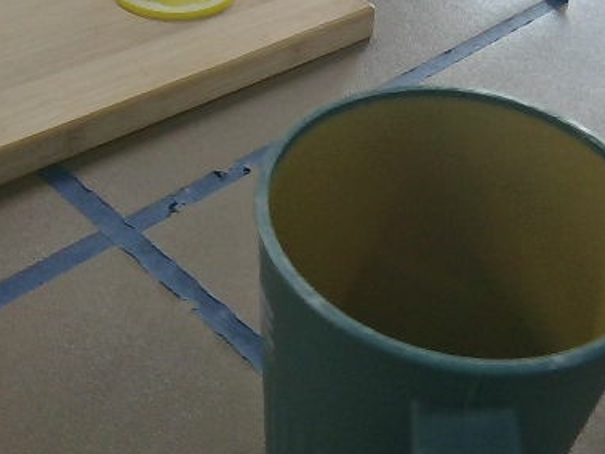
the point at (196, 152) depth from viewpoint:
0.310 metres
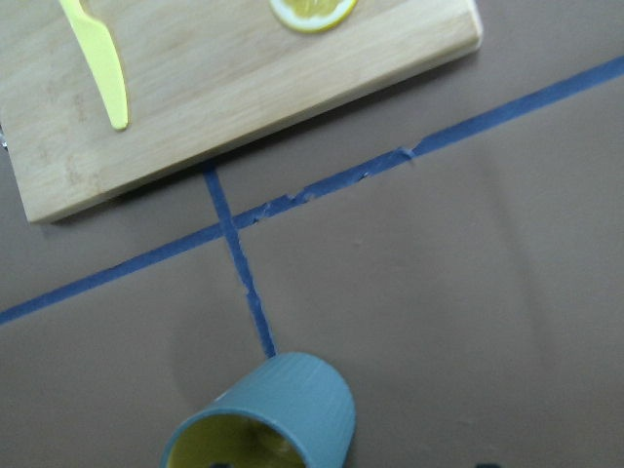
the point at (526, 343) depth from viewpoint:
0.265 metres
